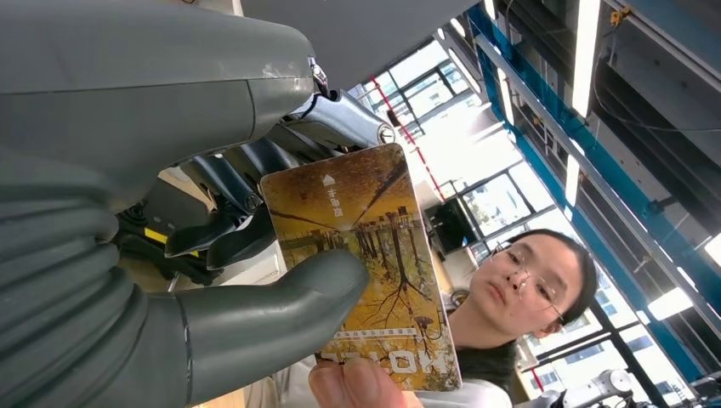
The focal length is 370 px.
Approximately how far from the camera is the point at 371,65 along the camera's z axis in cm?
33.3

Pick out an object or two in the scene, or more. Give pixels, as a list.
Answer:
- ID card (393, 262)
